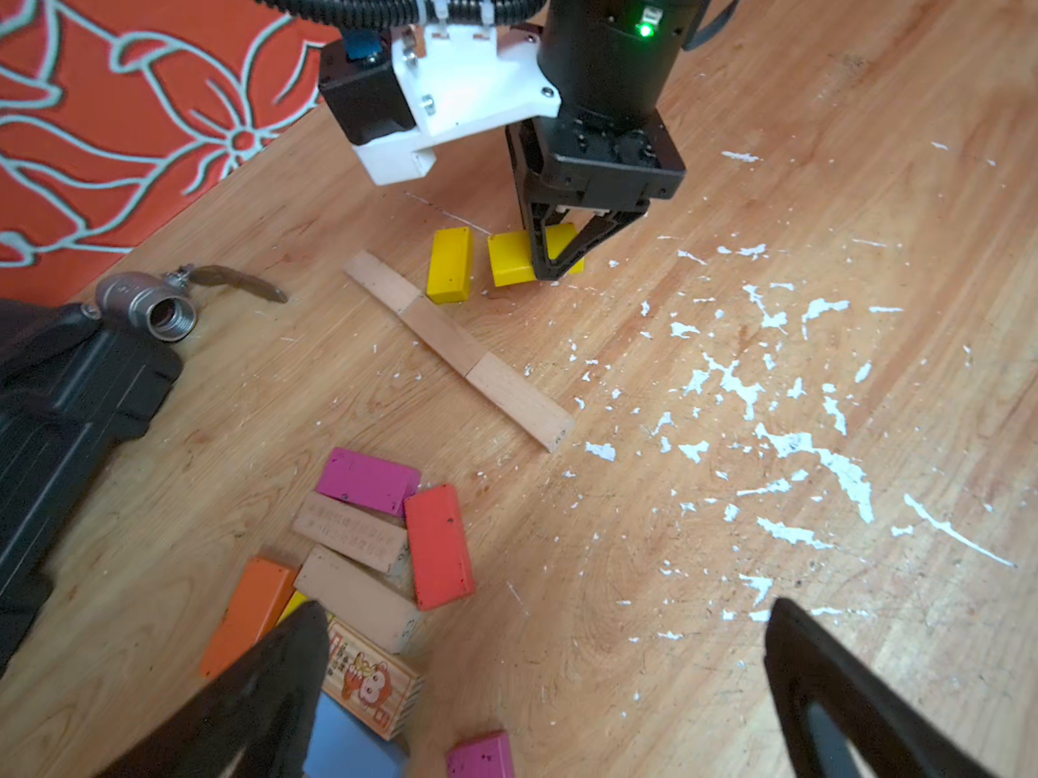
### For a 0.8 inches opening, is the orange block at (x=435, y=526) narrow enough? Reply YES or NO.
NO.

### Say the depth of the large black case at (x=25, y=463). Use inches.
11.2

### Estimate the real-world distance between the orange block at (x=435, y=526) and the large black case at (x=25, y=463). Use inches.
10.9

